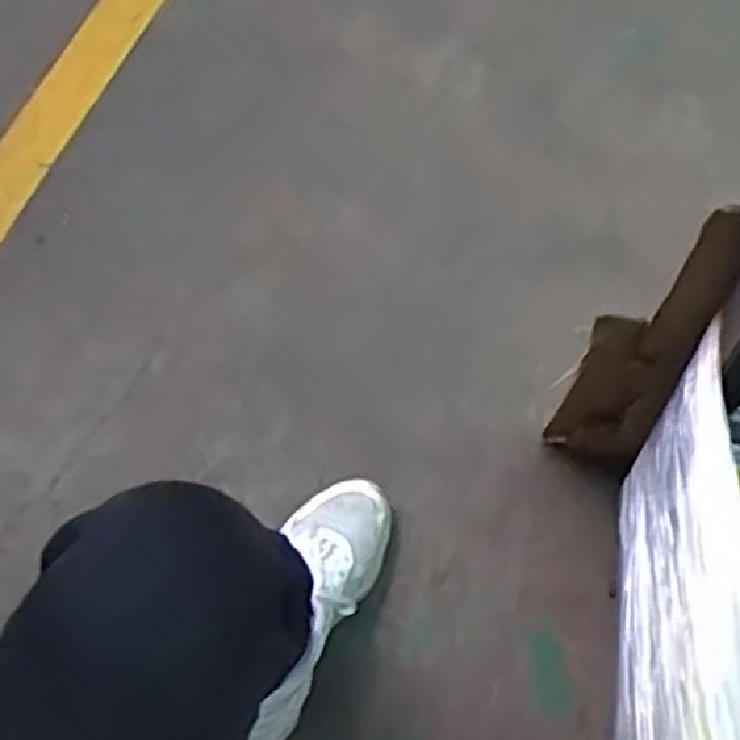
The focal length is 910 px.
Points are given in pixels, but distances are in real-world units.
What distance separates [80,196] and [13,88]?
0.284 m

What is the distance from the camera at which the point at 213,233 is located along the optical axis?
3.565ft

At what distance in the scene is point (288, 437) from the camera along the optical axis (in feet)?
3.130

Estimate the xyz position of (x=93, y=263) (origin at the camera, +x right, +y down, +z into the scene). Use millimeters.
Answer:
(-306, -116, 1039)

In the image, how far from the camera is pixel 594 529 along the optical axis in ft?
2.880

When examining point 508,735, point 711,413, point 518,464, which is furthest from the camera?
point 518,464

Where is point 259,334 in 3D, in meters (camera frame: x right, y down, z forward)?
(-0.122, -0.038, 1.026)

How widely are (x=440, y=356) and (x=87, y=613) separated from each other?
620mm

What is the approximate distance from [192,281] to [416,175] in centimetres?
29.6

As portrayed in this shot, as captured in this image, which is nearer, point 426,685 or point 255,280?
point 426,685

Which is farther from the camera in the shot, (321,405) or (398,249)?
(398,249)

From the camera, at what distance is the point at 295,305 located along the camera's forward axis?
106.6cm

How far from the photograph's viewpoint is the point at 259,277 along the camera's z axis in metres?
1.072

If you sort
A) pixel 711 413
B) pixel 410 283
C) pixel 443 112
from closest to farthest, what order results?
pixel 711 413 < pixel 410 283 < pixel 443 112

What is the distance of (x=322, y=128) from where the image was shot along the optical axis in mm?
1174

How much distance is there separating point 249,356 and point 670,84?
64.0 centimetres

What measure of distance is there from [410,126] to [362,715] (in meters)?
0.696

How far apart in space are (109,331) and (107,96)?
0.348 meters

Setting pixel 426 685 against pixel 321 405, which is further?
pixel 321 405

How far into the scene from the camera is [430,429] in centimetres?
94.2

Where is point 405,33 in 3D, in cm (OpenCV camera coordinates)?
(4.5, -40.9, 114.8)

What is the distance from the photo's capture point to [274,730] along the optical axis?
2.491 ft

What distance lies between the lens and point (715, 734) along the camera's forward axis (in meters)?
0.487
